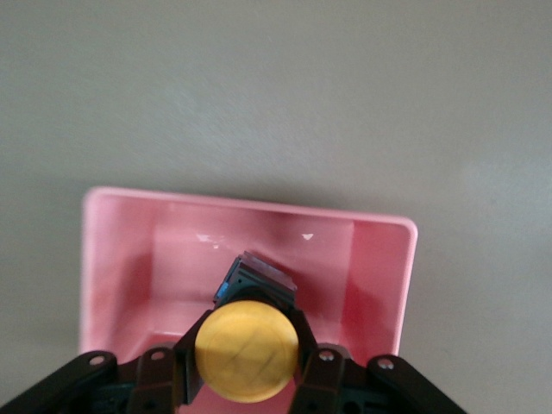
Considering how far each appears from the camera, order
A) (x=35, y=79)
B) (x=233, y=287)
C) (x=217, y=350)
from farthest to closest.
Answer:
(x=35, y=79) → (x=233, y=287) → (x=217, y=350)

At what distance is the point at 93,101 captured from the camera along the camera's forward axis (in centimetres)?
20.5

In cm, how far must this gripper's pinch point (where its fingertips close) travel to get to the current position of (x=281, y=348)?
4.5

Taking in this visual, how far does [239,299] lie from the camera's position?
0.487ft

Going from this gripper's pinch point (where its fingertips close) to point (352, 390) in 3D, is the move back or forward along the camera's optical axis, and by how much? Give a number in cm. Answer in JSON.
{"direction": "back", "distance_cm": 5.8}

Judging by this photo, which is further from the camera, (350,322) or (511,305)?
(511,305)

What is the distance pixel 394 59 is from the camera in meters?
0.211

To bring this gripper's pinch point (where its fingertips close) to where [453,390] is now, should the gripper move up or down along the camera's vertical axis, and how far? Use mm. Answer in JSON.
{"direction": "down", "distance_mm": 73}

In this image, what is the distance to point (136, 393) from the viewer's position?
92 mm

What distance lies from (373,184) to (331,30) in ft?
0.330

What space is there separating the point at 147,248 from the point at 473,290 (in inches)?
8.70

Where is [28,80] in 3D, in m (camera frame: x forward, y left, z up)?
(0.201, 0.152, 0.078)

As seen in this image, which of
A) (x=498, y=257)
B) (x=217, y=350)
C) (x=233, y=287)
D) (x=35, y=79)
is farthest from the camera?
(x=498, y=257)

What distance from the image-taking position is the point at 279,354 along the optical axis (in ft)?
0.399

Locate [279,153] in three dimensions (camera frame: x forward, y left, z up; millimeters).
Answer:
(214, -1, 35)

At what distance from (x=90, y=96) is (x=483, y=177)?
0.851ft

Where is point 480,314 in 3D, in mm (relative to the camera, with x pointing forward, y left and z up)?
(235, -144, -75)

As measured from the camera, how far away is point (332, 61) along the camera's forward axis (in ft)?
0.688

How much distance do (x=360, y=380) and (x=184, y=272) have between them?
14.3 cm

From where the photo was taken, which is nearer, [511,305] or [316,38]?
[316,38]

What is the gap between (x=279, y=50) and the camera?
0.207 m

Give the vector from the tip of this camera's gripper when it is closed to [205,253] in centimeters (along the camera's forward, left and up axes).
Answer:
(5.4, 3.7, 3.0)

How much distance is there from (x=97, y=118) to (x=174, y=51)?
0.064m

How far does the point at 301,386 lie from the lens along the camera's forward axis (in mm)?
94

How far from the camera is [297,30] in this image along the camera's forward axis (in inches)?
8.13

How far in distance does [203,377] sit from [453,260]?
0.185 meters
